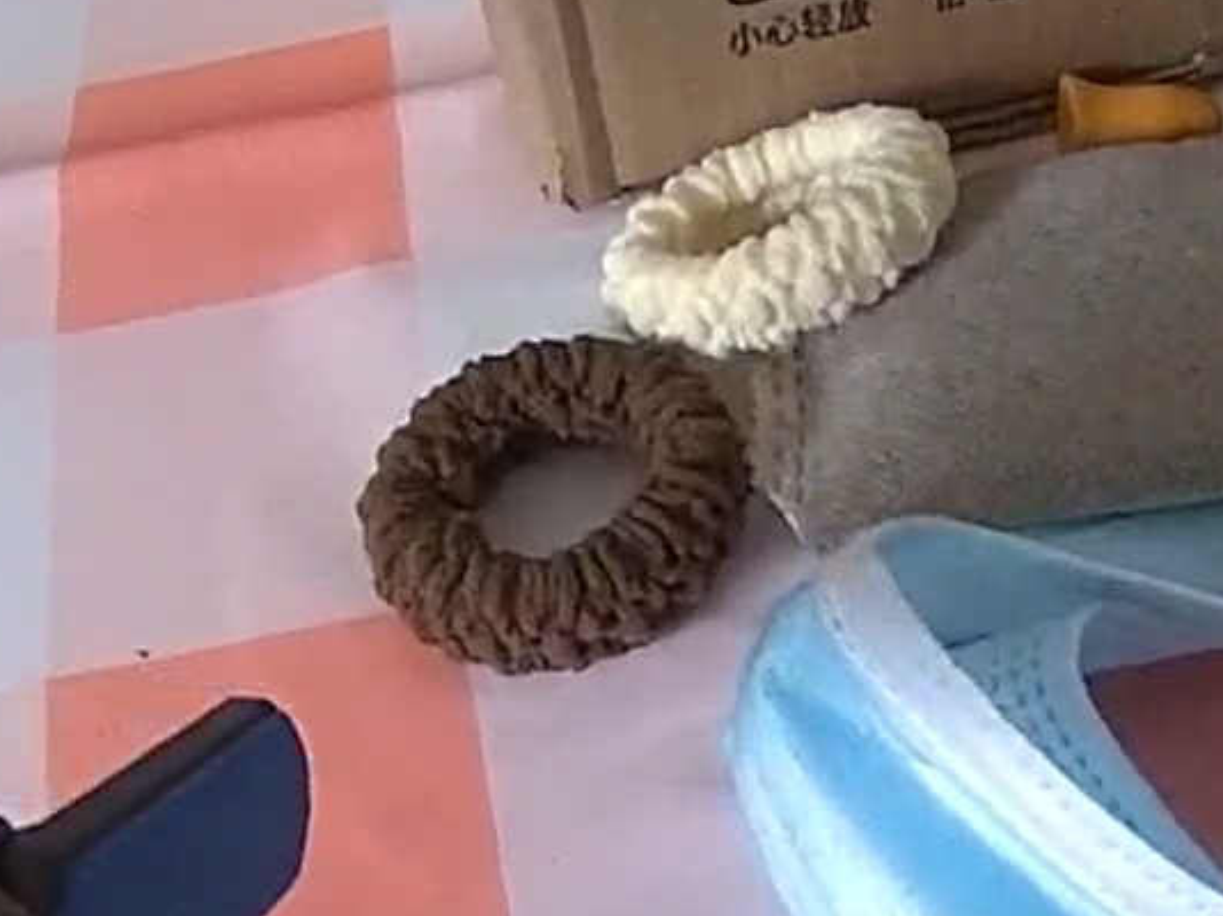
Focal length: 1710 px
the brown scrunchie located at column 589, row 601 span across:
4.6 centimetres.
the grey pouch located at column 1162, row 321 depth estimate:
20.3 centimetres.
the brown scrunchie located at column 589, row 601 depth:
19.3 centimetres.
